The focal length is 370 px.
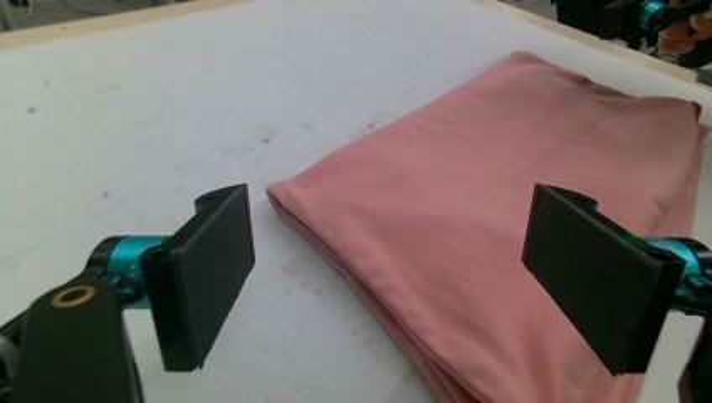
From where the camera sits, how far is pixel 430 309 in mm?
160

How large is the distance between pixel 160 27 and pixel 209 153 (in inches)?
7.69

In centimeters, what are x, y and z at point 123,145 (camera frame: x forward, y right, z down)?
(21.9, -14.1, -3.4)

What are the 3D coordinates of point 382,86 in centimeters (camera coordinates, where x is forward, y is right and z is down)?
(31.3, 2.2, -9.9)

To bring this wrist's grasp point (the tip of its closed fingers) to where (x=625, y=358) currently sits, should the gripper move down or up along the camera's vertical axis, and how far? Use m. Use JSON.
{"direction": "down", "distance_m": 0.023}

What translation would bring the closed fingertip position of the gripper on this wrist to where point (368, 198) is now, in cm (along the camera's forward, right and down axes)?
(8.4, -0.3, -0.9)

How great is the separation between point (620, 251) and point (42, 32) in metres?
0.429

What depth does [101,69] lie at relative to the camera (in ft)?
0.898

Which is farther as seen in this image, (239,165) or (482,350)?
(239,165)

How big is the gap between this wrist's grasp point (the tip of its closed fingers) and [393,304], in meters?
0.059

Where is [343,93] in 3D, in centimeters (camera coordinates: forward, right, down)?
(29.5, -1.0, -8.8)

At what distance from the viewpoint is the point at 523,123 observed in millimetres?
278

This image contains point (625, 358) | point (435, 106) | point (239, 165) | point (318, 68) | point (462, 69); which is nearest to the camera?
point (625, 358)

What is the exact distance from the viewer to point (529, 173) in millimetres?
238

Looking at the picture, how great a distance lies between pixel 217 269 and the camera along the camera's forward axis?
0.081m

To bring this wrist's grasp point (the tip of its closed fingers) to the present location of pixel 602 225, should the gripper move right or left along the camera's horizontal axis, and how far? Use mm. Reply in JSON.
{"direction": "right", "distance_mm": 43}

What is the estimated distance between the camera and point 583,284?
0.264 ft

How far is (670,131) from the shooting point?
281 mm

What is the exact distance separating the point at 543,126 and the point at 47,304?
0.300 meters

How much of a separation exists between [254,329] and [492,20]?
0.499 meters

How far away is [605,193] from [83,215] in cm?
29.8

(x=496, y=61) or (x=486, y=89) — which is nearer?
(x=486, y=89)

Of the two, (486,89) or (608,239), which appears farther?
(486,89)

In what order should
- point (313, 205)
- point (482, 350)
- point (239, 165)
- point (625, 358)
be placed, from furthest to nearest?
point (239, 165) → point (313, 205) → point (482, 350) → point (625, 358)

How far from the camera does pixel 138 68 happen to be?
0.282 metres

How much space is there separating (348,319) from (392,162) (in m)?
0.103

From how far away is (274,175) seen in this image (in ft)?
0.714
